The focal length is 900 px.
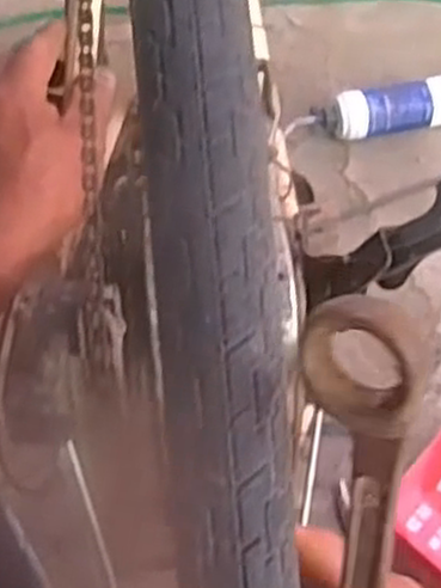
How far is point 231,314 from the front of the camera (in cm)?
21.8

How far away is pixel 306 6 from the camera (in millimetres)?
1274

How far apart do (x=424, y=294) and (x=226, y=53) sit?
0.84 metres

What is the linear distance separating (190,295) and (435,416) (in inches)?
30.94

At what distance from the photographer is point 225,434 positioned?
8.64 inches

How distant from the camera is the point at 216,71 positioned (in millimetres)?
224

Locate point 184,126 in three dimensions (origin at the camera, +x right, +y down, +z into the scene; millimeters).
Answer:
(-9, -42, 221)

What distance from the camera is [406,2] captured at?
1291 millimetres

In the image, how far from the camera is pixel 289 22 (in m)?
1.25

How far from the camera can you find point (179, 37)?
0.23m

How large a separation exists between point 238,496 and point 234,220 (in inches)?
2.62

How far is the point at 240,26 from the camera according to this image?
0.23m

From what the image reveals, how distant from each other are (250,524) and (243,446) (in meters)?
0.02

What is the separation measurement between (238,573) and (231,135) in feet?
0.35

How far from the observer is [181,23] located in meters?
0.23

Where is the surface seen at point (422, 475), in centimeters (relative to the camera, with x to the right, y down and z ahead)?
(19.0, 16.9, 85.5)

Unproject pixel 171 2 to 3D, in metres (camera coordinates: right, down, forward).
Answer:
(-0.013, -0.076, 0.229)
